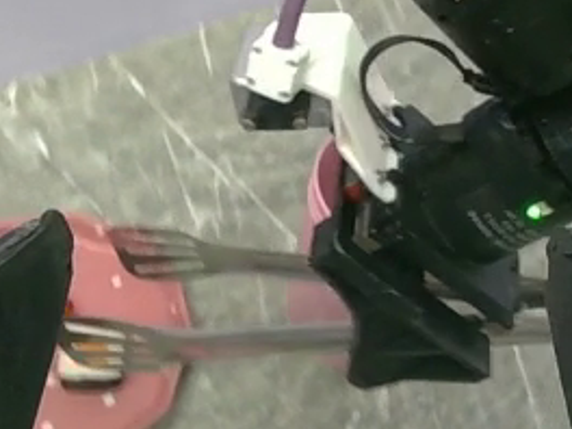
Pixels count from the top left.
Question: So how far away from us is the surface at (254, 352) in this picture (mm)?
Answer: 604 mm

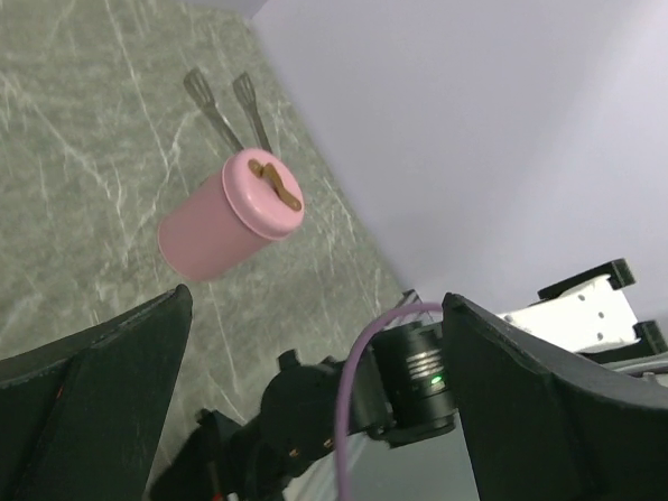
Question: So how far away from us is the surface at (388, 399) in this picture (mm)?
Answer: 329 mm

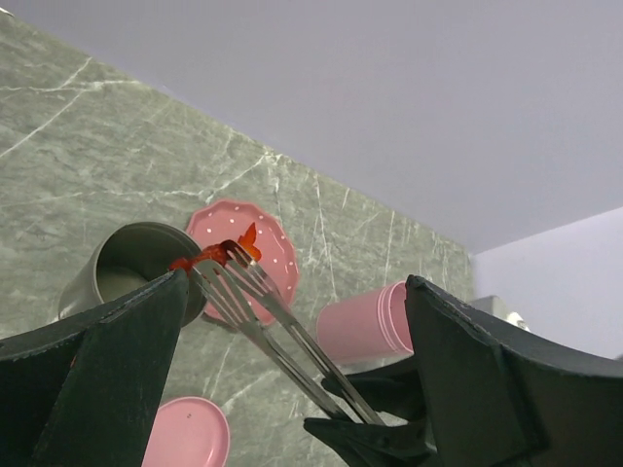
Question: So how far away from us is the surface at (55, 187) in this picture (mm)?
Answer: 449 mm

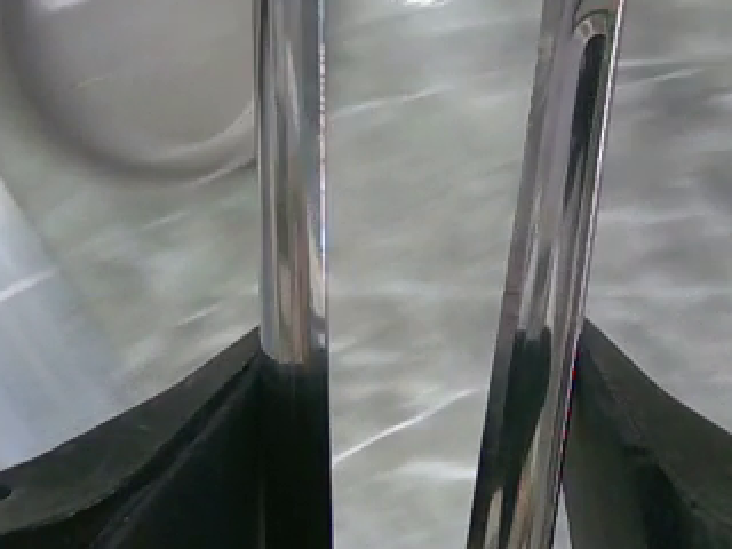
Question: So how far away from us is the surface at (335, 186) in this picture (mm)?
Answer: 341 mm

